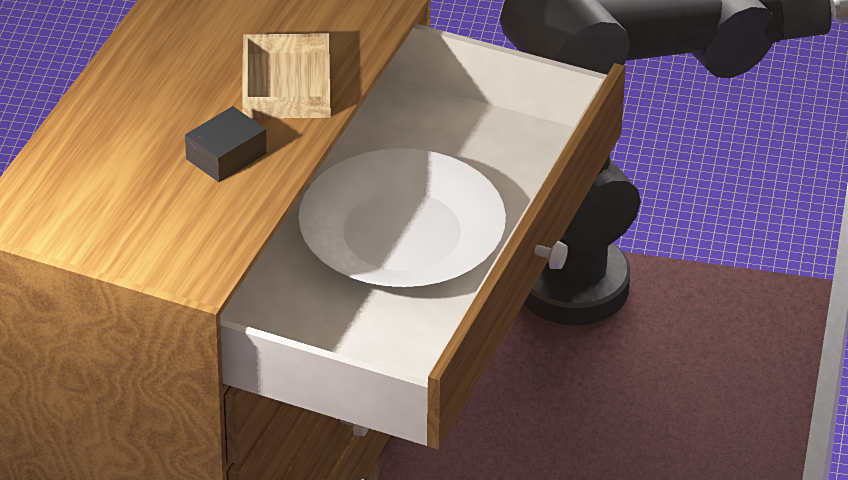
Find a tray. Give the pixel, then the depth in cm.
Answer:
(286, 76), 343.5 cm

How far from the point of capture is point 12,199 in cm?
329.9

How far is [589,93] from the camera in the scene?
3.504 metres

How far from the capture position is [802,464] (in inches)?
148.96

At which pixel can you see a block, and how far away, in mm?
[225,144], 3314 mm

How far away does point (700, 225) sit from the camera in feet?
17.355

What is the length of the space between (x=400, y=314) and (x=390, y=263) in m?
0.069

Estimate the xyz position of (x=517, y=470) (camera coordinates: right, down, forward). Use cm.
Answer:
(10.2, 25.1, 377.2)

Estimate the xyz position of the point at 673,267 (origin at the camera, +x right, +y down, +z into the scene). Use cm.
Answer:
(28.9, 3.2, 401.7)

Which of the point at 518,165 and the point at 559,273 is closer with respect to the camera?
the point at 518,165

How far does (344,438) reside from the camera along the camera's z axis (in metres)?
3.634

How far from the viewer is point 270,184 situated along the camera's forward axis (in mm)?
3319

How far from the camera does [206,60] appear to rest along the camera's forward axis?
345.7 centimetres

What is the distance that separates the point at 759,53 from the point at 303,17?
2.274 feet

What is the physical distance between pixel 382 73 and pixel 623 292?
23.65 inches

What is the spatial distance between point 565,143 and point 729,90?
215.1cm

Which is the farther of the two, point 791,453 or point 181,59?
point 791,453

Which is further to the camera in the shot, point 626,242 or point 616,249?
point 626,242

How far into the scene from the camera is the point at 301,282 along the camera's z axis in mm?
3365
